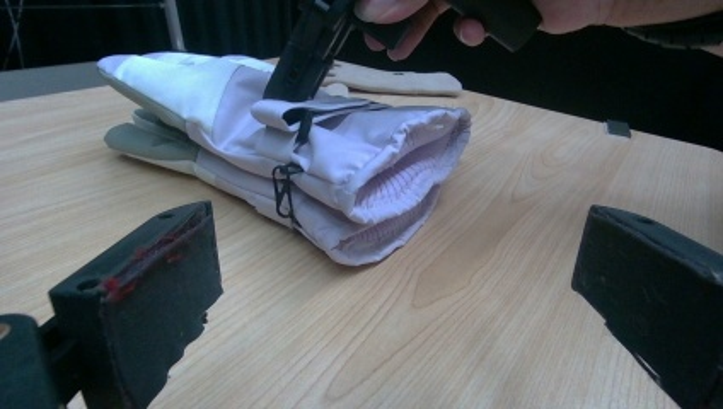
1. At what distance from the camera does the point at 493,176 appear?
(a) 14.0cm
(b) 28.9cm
(b) 28.9cm
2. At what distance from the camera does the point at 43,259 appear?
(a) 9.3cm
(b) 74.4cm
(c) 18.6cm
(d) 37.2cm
(c) 18.6cm
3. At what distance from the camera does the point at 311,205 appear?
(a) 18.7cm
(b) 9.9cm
(a) 18.7cm
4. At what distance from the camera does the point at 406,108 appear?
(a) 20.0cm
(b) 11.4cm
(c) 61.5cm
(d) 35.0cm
(a) 20.0cm
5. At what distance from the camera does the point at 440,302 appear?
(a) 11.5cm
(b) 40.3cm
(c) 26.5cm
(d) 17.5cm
(d) 17.5cm
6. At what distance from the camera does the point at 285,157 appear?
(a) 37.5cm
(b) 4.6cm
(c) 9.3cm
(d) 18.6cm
(d) 18.6cm
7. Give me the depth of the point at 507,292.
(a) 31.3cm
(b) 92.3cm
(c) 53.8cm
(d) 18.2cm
(d) 18.2cm
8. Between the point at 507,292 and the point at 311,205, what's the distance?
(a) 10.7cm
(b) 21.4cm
(a) 10.7cm
